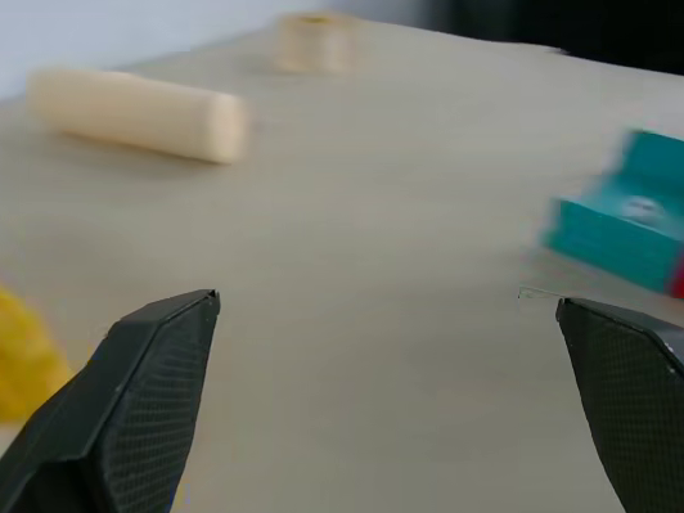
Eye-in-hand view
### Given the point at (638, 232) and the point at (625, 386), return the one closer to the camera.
point at (625, 386)

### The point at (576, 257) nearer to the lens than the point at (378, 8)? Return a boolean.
true

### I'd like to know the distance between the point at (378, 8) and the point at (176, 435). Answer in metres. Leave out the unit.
0.945

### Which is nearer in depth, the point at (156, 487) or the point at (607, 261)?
point at (156, 487)

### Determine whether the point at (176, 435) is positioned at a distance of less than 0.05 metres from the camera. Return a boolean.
false

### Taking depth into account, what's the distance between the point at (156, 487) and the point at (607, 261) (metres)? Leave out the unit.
0.307

